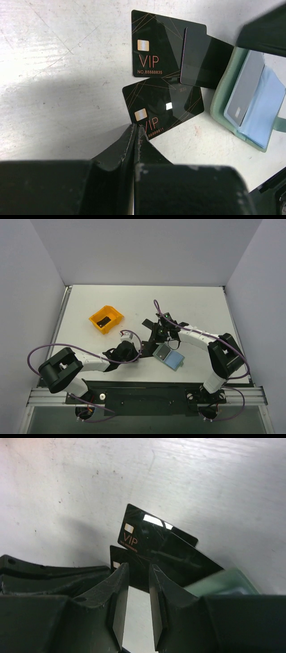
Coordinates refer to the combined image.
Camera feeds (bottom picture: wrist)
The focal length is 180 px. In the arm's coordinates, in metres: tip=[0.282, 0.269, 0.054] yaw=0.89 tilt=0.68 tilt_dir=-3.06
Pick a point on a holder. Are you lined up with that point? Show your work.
Holder: pixel (223, 581)
Going straight down, the gripper lands at: (162, 546)
Error right in the image: about 0.066 m
Error up in the image: about -0.011 m
Image right, in the arm's axes = (cos(yaw), sin(yaw)) = (cos(0.89), sin(0.89)) = (0.629, 0.777)
Image up, in the arm's axes = (-sin(yaw), cos(yaw)) = (-0.777, 0.629)
Move = error right * image right + error up * image up = 0.066 * (0.629, 0.777) + (-0.011) * (-0.777, 0.629) = (0.050, 0.044) m
Target = tip + move = (0.282, 0.269) + (0.050, 0.044) = (0.332, 0.313) m
Length of the move = sqrt(0.050^2 + 0.044^2) = 0.067 m
Lined up (within 0.02 m)? 0.067 >= 0.02, so no
